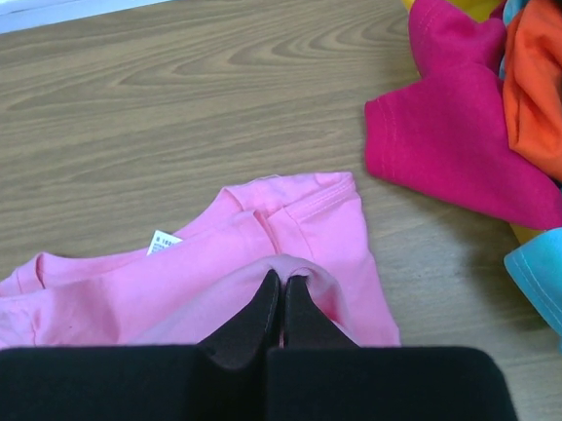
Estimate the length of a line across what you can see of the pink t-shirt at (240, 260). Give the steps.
Actual size: about 25.4 cm
Opposite edges: (28, 262), (373, 259)
Size in the image = sqrt((373 - 28)^2 + (262 - 259)^2) = 345 px
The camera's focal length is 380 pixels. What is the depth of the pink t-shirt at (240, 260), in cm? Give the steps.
Depth = focal length * actual size / size in the image = 380 * 25.4 / 345 = 28.0 cm
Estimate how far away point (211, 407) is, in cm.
4.5
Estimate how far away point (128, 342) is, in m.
0.27
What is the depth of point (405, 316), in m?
0.26
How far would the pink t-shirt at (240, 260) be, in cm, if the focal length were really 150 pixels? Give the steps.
Depth = focal length * actual size / size in the image = 150 * 25.4 / 345 = 11.0 cm
